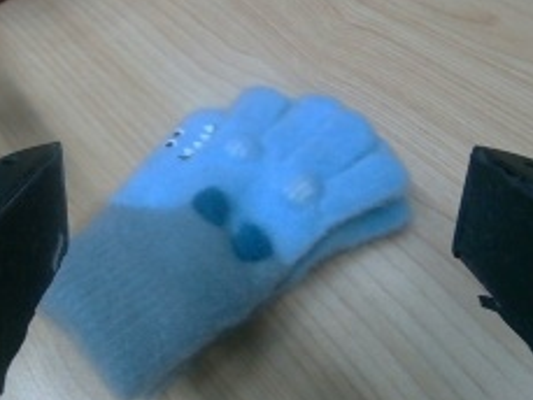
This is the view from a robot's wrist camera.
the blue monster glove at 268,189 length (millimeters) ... 128
